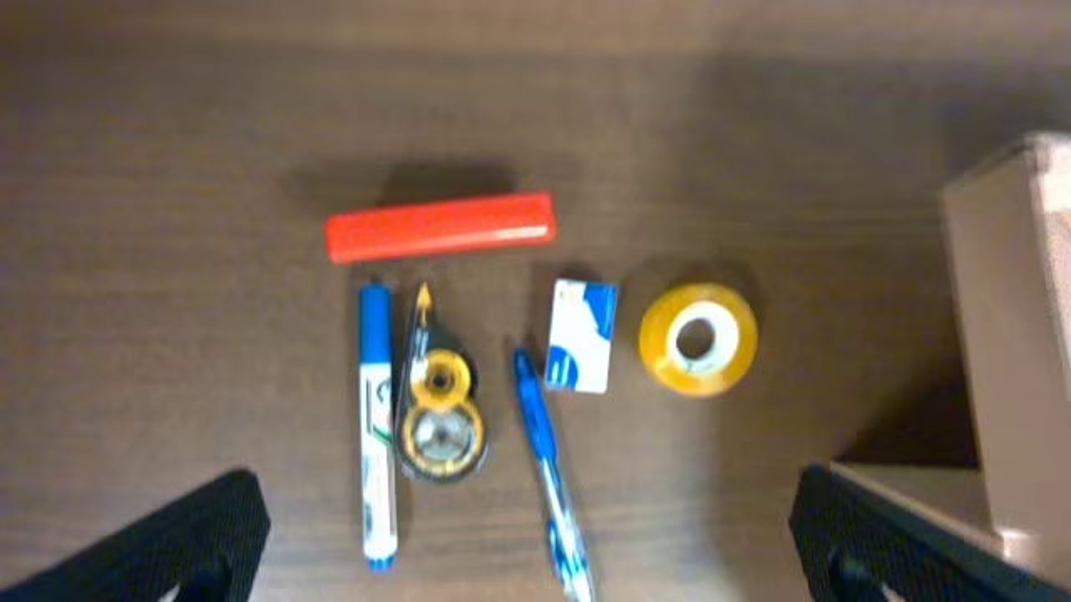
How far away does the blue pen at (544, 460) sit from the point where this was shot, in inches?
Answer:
Depth: 10.9 in.
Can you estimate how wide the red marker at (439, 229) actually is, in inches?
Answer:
Roughly 0.9 in.
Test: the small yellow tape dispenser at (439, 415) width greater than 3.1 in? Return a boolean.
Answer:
false
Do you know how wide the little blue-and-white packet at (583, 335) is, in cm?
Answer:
About 3.1 cm across.
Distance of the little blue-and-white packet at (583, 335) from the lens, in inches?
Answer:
That's 10.6 in.
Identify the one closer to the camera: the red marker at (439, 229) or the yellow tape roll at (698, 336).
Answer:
It looks like the red marker is nearer.
